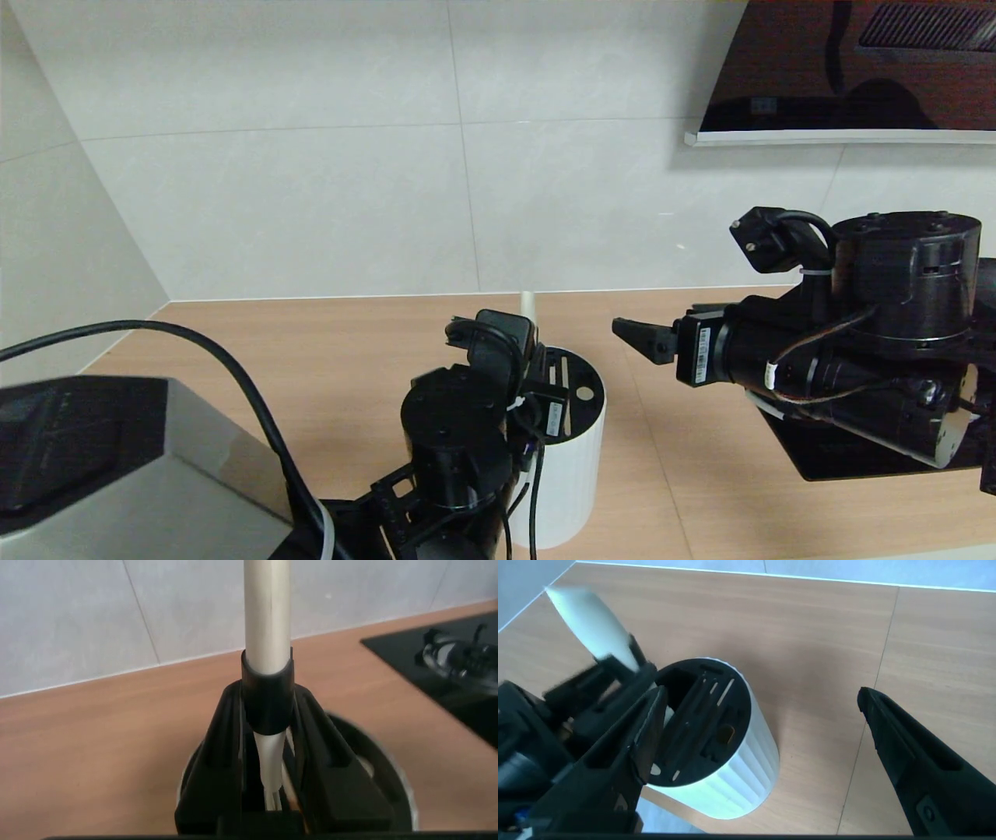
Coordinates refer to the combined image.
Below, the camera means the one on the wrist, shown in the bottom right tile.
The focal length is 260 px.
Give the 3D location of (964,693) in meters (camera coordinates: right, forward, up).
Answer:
(0.359, 0.406, 0.008)

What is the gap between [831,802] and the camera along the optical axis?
36.7 centimetres

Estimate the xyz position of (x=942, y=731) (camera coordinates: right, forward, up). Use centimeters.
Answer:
(30.6, 38.6, -5.0)

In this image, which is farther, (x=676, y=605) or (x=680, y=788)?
(x=676, y=605)

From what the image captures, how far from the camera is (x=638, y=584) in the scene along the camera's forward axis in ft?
2.646

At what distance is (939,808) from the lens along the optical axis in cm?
7.3

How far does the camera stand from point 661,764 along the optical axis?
0.238m

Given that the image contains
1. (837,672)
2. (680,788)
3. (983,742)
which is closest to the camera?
(680,788)

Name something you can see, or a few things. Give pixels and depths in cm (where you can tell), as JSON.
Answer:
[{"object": "handle", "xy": [592, 610]}, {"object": "holder", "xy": [735, 766], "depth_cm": 23.9}]

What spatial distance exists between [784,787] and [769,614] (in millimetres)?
396

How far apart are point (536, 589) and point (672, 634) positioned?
0.624 metres

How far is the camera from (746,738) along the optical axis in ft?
0.772

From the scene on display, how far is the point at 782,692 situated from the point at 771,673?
50mm

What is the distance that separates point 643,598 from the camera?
756 millimetres

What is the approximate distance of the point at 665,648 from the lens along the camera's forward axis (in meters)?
0.616

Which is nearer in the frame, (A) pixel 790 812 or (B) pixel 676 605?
(A) pixel 790 812

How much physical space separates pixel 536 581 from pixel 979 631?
1246mm

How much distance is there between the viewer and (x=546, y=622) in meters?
0.810
